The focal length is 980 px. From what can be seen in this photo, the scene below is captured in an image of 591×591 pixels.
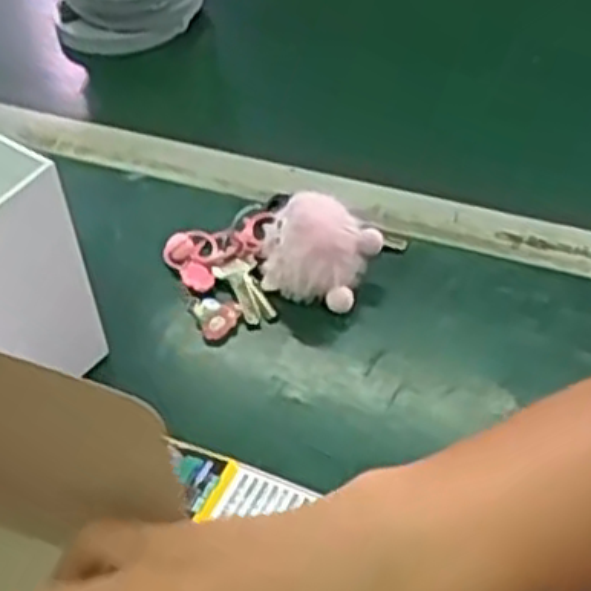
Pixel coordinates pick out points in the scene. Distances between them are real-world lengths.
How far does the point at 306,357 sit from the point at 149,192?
173 millimetres

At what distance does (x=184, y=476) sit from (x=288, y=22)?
33.31 inches

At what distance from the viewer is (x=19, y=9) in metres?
1.395

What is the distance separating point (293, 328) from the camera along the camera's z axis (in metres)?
0.512

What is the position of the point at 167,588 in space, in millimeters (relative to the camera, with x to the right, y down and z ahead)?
(-36, 82, 268)

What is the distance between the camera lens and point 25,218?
44.5 centimetres

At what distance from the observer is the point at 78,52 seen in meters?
0.776

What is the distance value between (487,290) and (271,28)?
28.54 inches

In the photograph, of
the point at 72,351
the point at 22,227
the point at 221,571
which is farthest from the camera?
the point at 72,351

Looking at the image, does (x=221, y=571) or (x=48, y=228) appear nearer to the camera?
(x=221, y=571)

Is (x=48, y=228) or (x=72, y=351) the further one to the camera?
(x=72, y=351)

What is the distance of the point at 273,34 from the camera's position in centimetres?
117.9

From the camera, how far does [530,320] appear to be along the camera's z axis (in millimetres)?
508

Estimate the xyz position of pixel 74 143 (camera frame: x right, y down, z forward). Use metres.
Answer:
(-0.145, -0.099, 0.647)

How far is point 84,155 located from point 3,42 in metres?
0.904

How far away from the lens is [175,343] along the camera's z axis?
50.9cm

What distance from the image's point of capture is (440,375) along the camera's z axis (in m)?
0.497

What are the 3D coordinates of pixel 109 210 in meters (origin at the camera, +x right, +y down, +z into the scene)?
(-0.113, -0.051, 0.598)

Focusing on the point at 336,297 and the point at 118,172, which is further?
the point at 118,172

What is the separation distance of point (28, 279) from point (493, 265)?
9.68 inches

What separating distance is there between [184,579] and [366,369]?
0.806 ft

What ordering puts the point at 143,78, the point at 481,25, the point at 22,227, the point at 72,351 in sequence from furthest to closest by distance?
1. the point at 481,25
2. the point at 143,78
3. the point at 72,351
4. the point at 22,227

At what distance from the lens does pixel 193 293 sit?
528 mm
